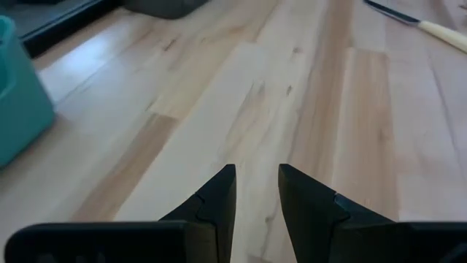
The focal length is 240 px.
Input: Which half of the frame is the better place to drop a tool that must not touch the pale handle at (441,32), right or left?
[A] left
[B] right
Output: [A] left
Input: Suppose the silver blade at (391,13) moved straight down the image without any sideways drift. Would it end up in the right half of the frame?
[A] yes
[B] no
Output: [A] yes
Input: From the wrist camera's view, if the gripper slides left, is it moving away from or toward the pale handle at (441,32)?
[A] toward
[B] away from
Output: [B] away from
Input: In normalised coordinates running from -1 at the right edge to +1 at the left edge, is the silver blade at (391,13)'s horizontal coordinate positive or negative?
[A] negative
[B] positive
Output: [A] negative
